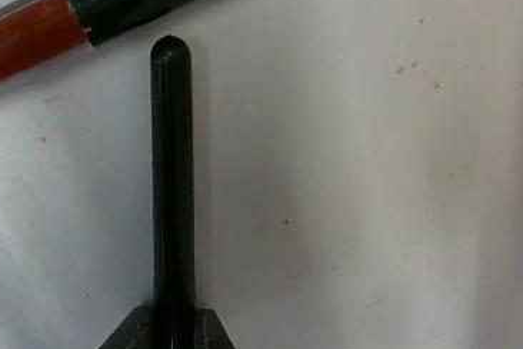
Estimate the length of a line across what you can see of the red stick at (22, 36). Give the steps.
Real size ≈ 1.2 cm
Edges: (8, 5), (37, 66)
Size in the image = sqrt((37 - 8)^2 + (66 - 5)^2) = 68 px
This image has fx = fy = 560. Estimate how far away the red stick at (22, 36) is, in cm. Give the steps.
Depth = focal length * real size / size in the image = 560 * 1.2 / 68 = 9.9 cm
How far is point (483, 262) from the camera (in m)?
0.150
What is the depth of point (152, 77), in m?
0.116
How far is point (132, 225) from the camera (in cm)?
13.5
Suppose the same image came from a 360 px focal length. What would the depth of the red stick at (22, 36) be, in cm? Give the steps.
Depth = focal length * real size / size in the image = 360 * 1.2 / 68 = 6.4 cm
